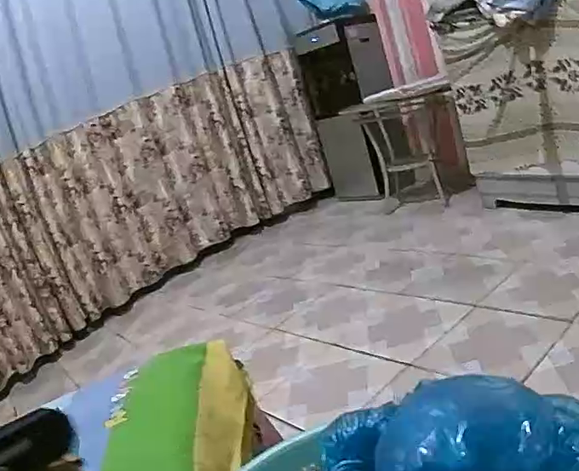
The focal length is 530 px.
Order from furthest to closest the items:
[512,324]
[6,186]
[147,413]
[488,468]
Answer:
[6,186], [512,324], [147,413], [488,468]

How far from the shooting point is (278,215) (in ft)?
10.599

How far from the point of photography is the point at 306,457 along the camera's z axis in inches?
12.31

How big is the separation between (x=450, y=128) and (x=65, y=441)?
8.417 ft

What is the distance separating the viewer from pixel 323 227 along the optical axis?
266.0 cm

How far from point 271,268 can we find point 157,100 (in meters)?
1.137

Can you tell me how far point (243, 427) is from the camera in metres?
0.496

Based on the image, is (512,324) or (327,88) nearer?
(512,324)

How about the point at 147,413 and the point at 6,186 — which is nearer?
the point at 147,413

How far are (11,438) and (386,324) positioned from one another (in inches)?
54.44

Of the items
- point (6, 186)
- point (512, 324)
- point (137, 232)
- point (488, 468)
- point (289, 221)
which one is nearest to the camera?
point (488, 468)

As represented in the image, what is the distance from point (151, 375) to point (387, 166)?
7.559 feet

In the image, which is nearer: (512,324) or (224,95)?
(512,324)

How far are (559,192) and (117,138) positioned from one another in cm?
208.7

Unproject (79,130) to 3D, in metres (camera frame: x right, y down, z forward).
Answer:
(-1.075, -0.559, 2.473)

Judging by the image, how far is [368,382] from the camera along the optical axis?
1.236 meters

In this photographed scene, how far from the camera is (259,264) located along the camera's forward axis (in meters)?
2.472

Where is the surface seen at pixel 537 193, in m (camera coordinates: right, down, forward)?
(0.951, -0.192, 1.895)

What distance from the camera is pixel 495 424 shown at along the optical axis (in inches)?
4.10

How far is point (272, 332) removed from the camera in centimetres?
171.4

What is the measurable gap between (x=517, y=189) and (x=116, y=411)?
186.6cm

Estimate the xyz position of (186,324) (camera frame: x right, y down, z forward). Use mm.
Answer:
(-423, 337, 2089)

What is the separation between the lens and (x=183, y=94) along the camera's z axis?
2.758 meters
